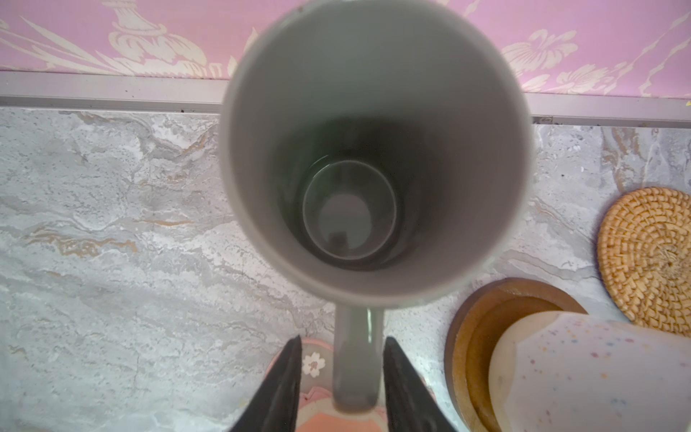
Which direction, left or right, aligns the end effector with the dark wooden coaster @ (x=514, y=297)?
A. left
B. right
B.
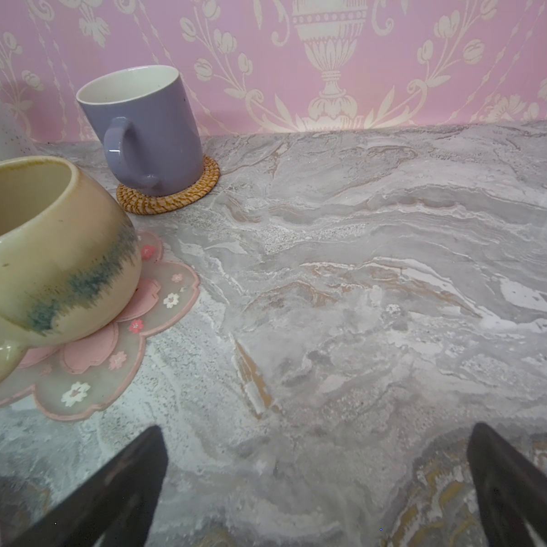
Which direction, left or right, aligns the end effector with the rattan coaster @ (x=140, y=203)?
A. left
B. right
A.
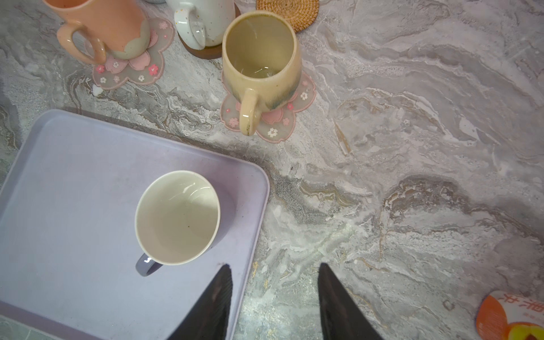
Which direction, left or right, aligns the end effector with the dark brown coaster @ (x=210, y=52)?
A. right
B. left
B.
